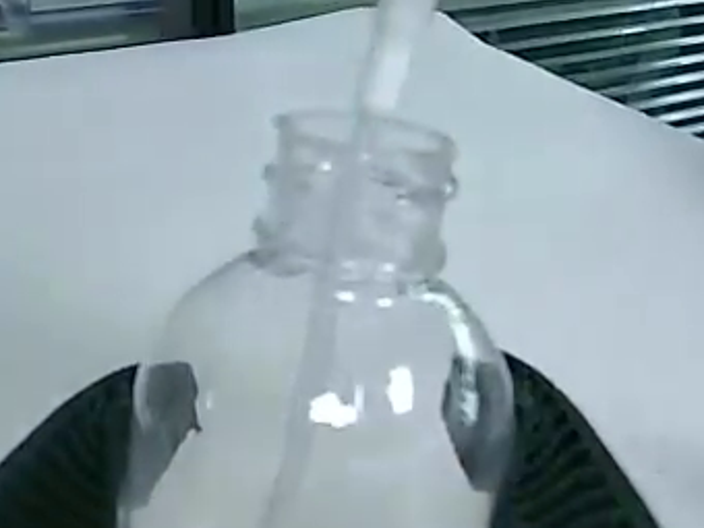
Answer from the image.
how far away is point 125,514 from the bottle located at 311,479 21 millimetres
how far away is point 92,228 from point 593,249 241 millimetres
how far away is point 226,141 from point 177,123 39 millimetres
how far away is point 131,324 from point 170,3 401 millimetres
Give me the depth of point 170,3. 705 millimetres
For this image, determine the depth of point 125,514. 102 millimetres
Camera-wise, point 92,228 or the bottle located at 311,479, which is closer? The bottle located at 311,479
How far does the camera sit from point 593,249? 456 millimetres
